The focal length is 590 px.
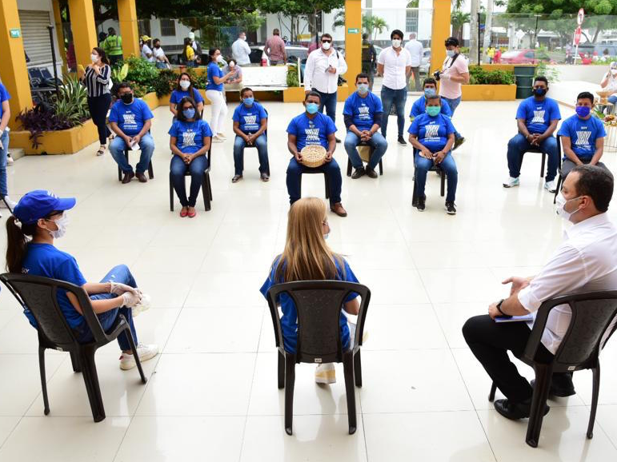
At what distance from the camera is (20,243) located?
10.1ft

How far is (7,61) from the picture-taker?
30.6 ft

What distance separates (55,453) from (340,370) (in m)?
1.69

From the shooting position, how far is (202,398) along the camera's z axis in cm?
349

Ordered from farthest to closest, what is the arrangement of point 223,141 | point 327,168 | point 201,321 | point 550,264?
point 223,141, point 327,168, point 201,321, point 550,264

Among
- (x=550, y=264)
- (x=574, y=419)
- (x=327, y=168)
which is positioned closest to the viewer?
(x=550, y=264)

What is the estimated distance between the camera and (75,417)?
3.38 metres

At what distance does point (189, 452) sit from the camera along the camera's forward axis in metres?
3.07

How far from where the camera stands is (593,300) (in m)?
2.65

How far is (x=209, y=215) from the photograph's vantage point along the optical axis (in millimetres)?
6773

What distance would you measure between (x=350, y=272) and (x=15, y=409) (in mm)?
2121

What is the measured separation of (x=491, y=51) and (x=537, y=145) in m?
10.5

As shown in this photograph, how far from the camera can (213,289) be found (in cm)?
488

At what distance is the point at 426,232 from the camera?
20.0 ft

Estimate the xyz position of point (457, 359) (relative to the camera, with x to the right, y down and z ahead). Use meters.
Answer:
(0.97, 0.83, 3.82)

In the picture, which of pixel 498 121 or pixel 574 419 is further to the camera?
pixel 498 121

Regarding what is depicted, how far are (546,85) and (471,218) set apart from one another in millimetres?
2248

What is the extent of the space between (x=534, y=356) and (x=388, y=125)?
9107 mm

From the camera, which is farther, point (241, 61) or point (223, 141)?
point (241, 61)

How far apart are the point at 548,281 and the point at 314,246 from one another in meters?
1.12

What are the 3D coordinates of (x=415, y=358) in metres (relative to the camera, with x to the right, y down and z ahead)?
(0.70, 0.83, 3.84)

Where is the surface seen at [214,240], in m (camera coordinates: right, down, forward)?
(-0.96, 0.09, 5.99)

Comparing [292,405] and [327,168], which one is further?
[327,168]
